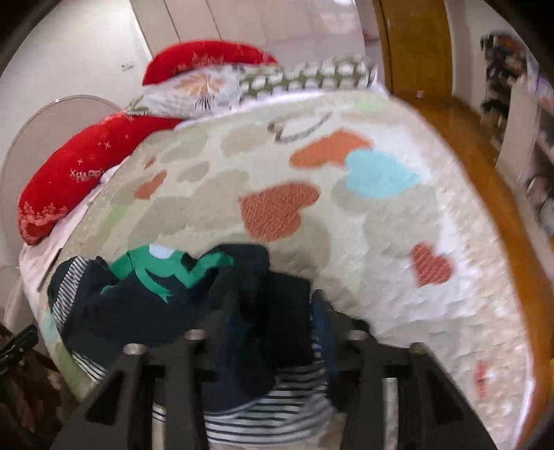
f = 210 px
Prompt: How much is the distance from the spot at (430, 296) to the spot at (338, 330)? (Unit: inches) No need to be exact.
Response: roughly 4 inches

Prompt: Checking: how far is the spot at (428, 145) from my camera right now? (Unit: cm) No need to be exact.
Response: roughly 23 centimeters

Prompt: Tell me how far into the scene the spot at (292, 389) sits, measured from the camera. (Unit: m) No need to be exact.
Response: roughly 0.11 meters

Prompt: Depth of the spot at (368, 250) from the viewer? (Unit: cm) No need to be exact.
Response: roughly 17 centimeters

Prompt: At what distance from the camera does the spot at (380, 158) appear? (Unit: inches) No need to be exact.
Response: roughly 9 inches

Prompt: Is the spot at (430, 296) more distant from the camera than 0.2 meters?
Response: no

